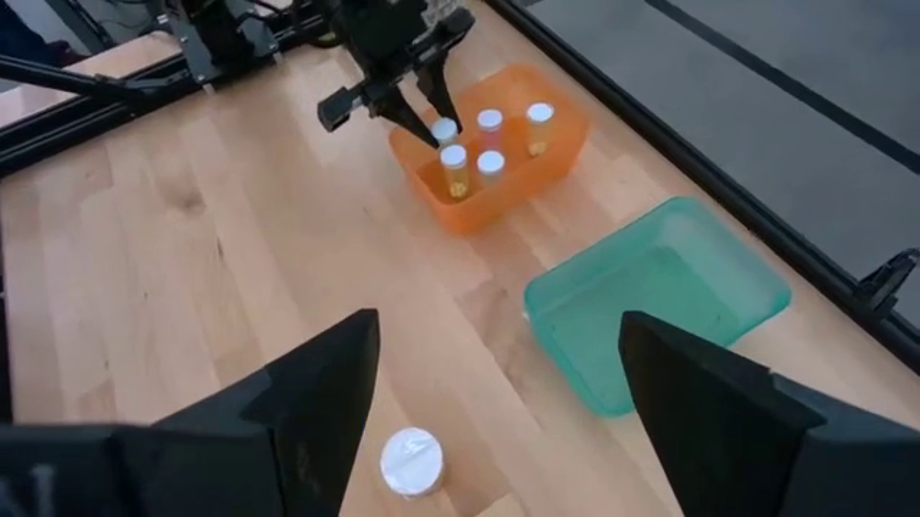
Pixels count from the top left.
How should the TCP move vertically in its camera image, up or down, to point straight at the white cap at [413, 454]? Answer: Down.
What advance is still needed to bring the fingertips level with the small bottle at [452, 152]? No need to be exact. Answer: About 40 cm.
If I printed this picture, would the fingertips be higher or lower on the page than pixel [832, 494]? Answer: Higher.
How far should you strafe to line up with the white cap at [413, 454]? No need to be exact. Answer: Left by 4 cm.
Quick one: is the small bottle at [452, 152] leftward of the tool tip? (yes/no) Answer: Yes.
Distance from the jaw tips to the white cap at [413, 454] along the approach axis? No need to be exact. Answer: About 17 cm.
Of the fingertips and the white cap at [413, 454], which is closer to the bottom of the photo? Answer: The white cap at [413, 454].
